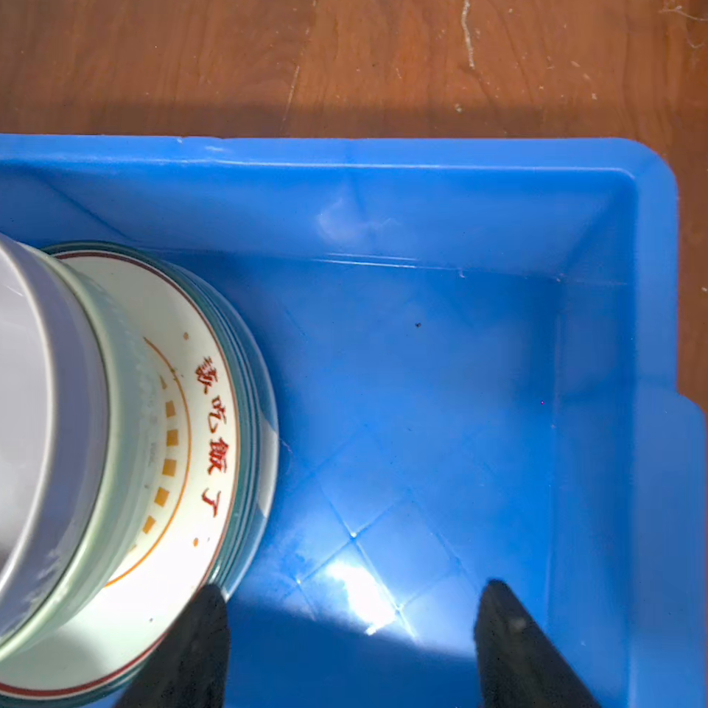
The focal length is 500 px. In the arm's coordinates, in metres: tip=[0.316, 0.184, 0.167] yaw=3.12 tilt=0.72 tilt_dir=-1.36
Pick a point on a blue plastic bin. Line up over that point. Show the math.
Blue plastic bin: at (446, 281)
Going straight down, the gripper lands at: (407, 512)
Offset right in the picture ≈ 0.024 m
Offset up in the picture ≈ 0.109 m
Picture right, in the arm's axes = (cos(yaw), sin(yaw)) = (cos(3.12), sin(3.12)) = (-1.000, 0.022)
Picture up, in the arm's axes = (-sin(yaw), cos(yaw)) = (-0.022, -1.000)
Move = offset right × picture right + offset up × picture up = 0.024 × (-1.000, 0.022) + 0.109 × (-0.022, -1.000) = (-0.026, -0.108) m
Goal = tip + move = (0.316, 0.184) + (-0.026, -0.108) = (0.290, 0.076) m
Length of the move = √((-0.026)² + (-0.108)²) = 0.111 m
Lined up before moving (within 0.02 m)? 0.111 ≥ 0.02, so no
